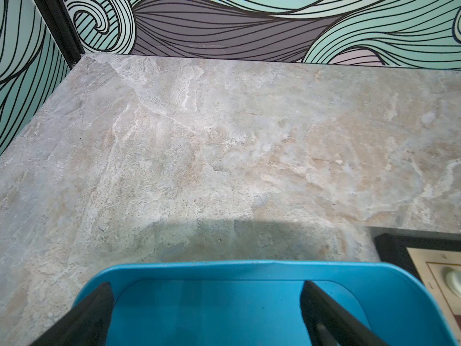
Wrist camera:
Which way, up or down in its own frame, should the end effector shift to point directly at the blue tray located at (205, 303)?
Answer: Down
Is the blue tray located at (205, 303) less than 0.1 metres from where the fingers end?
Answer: Yes
